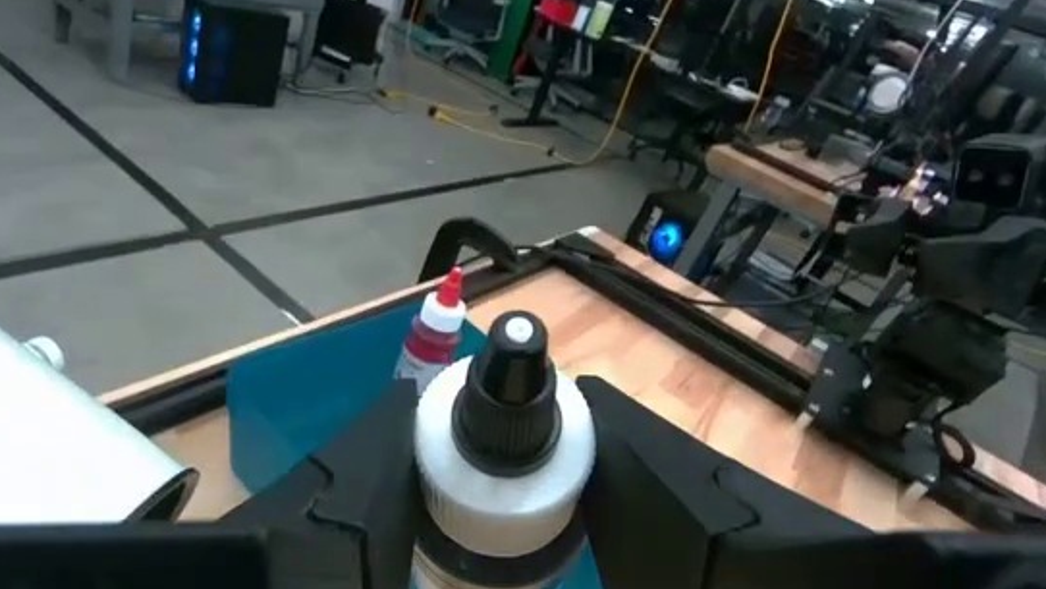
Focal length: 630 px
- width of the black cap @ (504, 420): 1.2 cm.
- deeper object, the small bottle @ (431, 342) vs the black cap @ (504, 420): The small bottle.
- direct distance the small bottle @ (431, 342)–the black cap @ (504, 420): 32.7 cm.
